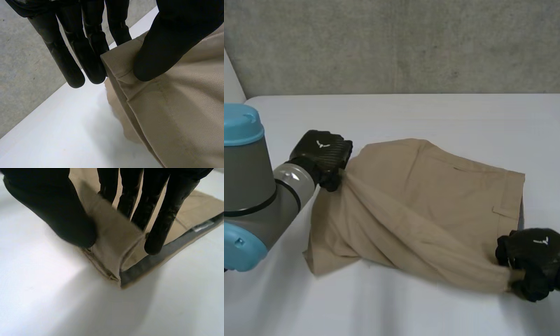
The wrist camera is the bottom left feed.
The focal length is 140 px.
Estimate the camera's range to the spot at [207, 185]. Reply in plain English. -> About 46.6 cm from the camera.
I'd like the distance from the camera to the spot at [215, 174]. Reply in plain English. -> The spot at [215, 174] sits about 54.9 cm away.
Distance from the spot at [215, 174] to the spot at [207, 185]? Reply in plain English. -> The distance is about 14.8 cm.
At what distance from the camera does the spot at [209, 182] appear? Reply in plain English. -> Approximately 49.3 cm.
